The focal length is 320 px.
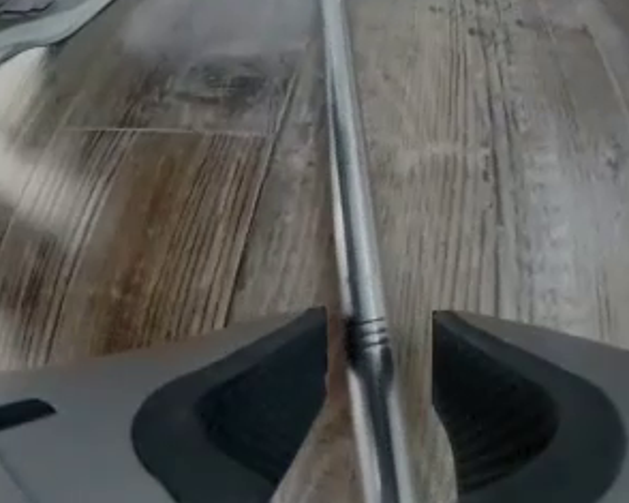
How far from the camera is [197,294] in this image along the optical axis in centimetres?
14.4

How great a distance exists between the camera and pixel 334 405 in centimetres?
13.0

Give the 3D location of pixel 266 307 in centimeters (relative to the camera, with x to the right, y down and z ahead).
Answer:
(-1.9, 2.3, 13.7)

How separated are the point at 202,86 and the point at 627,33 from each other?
11.73 inches

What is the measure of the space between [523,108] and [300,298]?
5.60 inches

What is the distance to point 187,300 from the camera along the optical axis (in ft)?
0.47

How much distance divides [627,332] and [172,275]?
0.637ft

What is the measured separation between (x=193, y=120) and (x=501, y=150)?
0.17 m

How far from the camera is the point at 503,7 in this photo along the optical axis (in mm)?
150

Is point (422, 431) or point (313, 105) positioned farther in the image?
point (313, 105)

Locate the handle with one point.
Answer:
(339, 133)

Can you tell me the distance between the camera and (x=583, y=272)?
109 mm

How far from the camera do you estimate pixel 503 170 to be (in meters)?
0.13

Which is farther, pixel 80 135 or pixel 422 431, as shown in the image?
pixel 80 135

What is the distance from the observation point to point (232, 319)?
0.14 meters

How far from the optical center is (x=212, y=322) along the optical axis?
14.0 cm

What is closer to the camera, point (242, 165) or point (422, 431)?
point (422, 431)

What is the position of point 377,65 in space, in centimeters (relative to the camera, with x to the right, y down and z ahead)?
(3.4, -10.3, 15.7)
